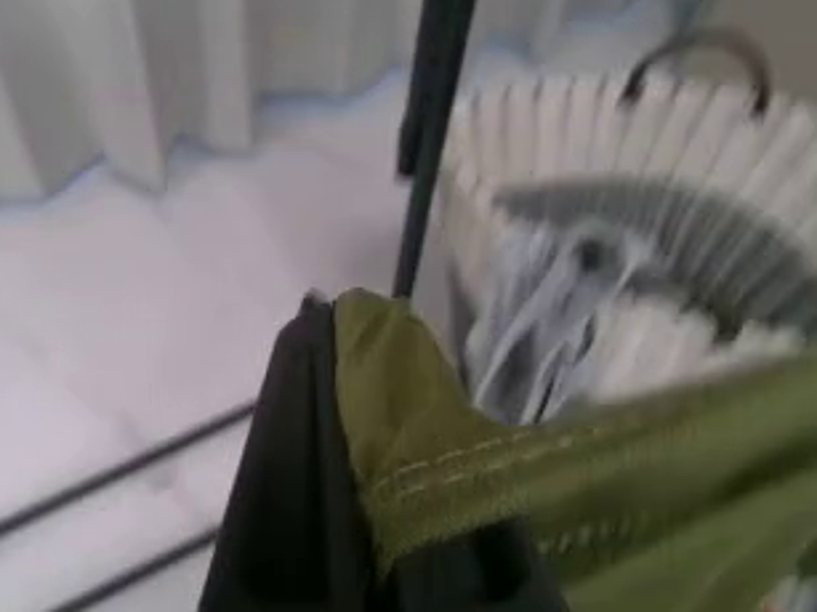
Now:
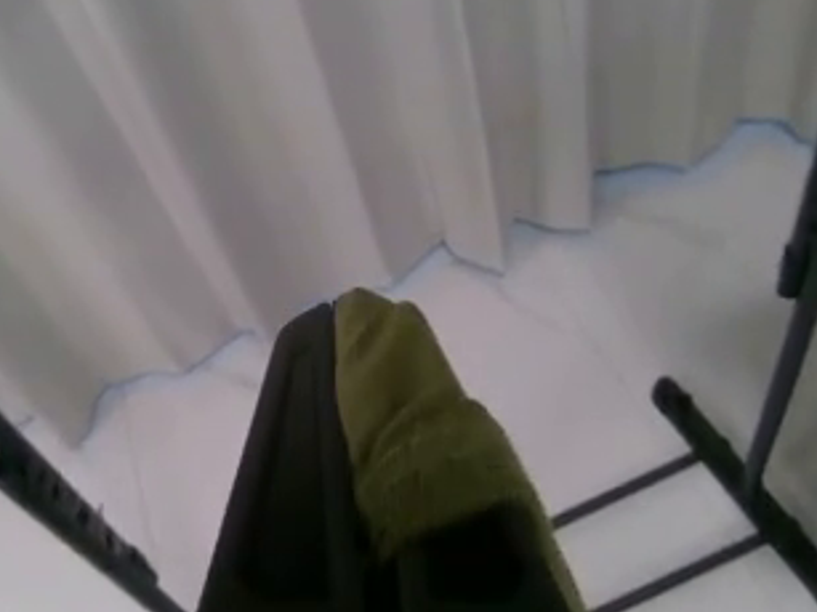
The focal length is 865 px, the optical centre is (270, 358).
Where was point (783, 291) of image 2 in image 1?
[401, 168]
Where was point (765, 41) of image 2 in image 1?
out of view
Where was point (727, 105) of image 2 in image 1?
[381, 43]
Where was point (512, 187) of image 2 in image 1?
[171, 99]
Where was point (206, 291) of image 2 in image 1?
out of view
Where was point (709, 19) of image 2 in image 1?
out of view
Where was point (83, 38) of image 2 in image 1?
out of view
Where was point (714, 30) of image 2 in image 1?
out of view
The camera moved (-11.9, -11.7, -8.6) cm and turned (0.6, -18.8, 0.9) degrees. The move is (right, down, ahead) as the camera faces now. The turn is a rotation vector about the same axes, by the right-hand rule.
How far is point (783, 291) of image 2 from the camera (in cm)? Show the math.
Same point in image 1: (401, 168)
Lens distortion: small
Corrected for the turn = (401, 168) rotated by (-0.6, 18.8, -0.9) degrees = (714, 152)
Parallax in y = 152 - 291 = -139 px
Pixels from centre = 152 - 358 = -206 px
Depth = (focal length · move down - pixels from centre · move ahead) / parallax = (865 · (-11.7) - (-206) · (-8.6)) / (-139) = (-10120.5 - 1771.6) / (-139) = -11892.1 / (-139) = 85.6 cm
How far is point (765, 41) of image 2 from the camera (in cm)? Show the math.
Same point in image 1: out of view, so can't triangulate
Depth ≈ 142.6 cm
